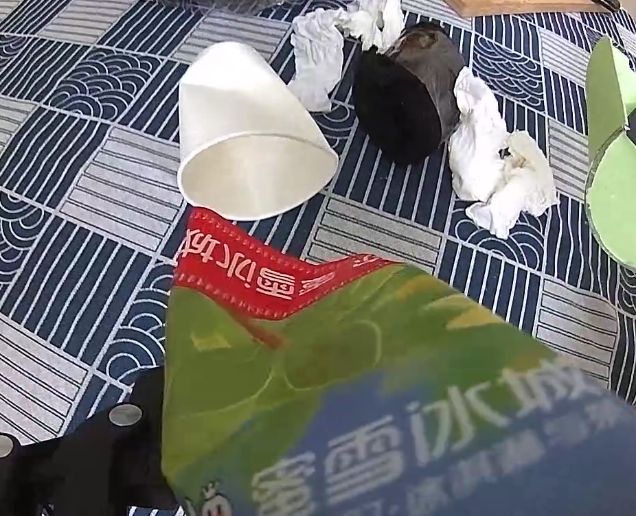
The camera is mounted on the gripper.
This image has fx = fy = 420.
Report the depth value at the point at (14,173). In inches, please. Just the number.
9.1
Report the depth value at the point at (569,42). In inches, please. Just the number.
14.2
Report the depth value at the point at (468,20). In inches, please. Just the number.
13.5
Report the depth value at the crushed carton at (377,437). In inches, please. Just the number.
2.3
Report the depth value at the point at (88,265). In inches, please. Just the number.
8.5
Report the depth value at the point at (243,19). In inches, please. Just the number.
12.1
